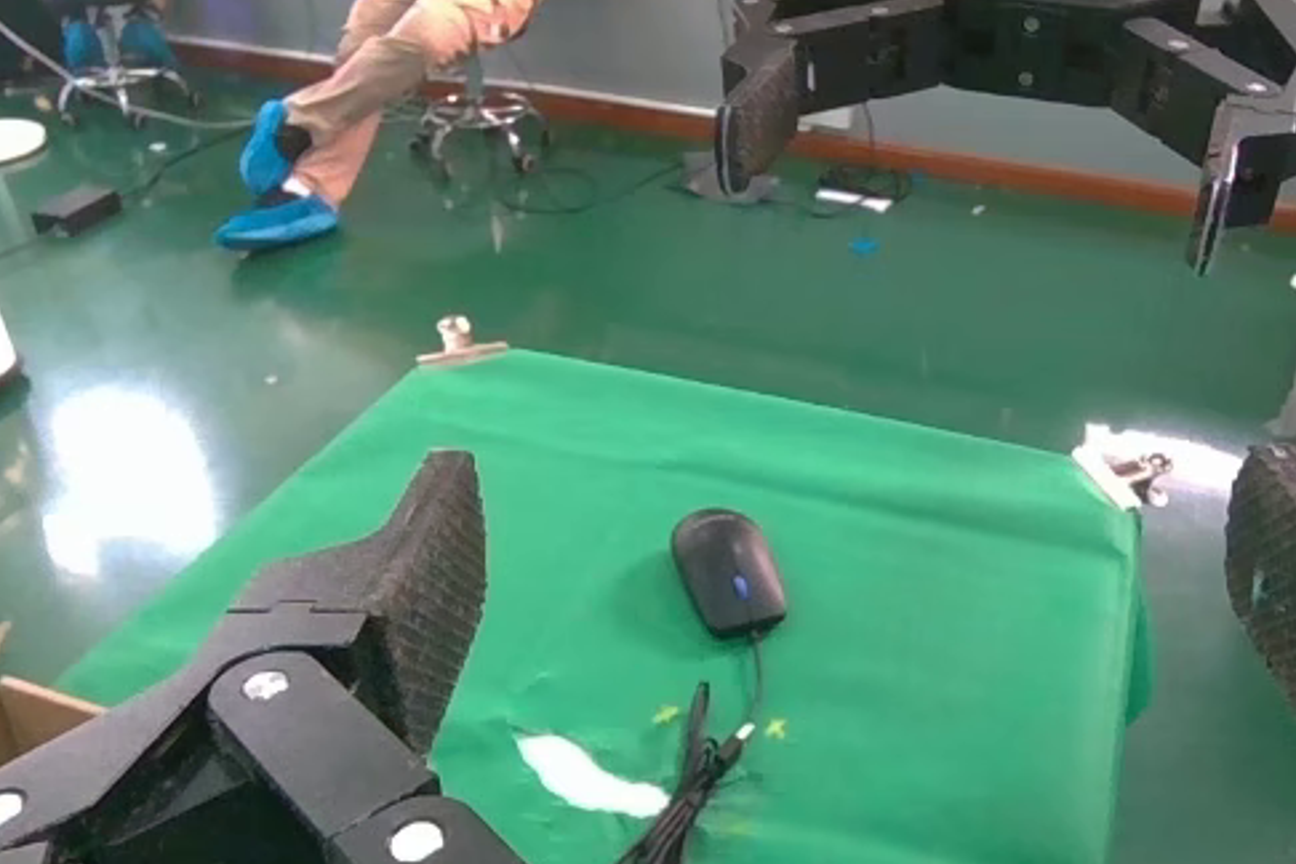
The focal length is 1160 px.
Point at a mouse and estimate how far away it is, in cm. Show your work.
Location: (724, 561)
Opposite edges: (689, 589), (771, 556)
Span in the image = √((771 − 689)² + (589 − 556)²) = 88 px
True span ≈ 5.5 cm
Distance from the camera = focal length × true span ÷ span in the image = 1160 × 5.5 ÷ 88 = 72.5 cm
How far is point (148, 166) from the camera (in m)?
3.327
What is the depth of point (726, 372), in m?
2.495
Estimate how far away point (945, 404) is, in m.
2.403
